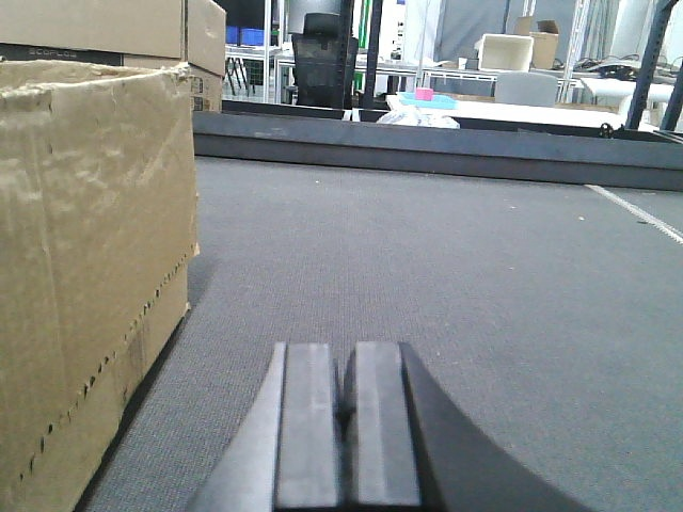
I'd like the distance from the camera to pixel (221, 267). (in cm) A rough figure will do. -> 55 centimeters
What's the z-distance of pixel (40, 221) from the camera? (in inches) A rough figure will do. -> 8 inches
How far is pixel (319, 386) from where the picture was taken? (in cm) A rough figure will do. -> 10 centimeters
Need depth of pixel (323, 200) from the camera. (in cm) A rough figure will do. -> 78 centimeters
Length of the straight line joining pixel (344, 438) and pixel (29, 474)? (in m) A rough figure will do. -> 0.25 meters
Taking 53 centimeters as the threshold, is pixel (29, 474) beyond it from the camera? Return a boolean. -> false
